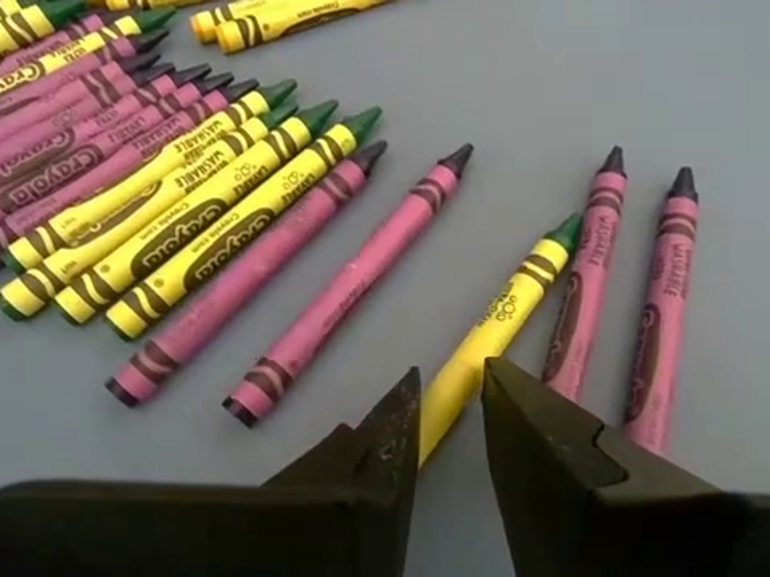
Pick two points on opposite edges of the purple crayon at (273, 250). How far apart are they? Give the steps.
True size: about 9.2 cm
Edges: (119, 399), (386, 143)
Size in the image = sqrt((386 - 119)^2 + (399 - 143)^2) = 370 px
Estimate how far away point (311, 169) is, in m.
0.137
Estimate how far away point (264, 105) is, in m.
0.147
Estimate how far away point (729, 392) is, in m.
0.116
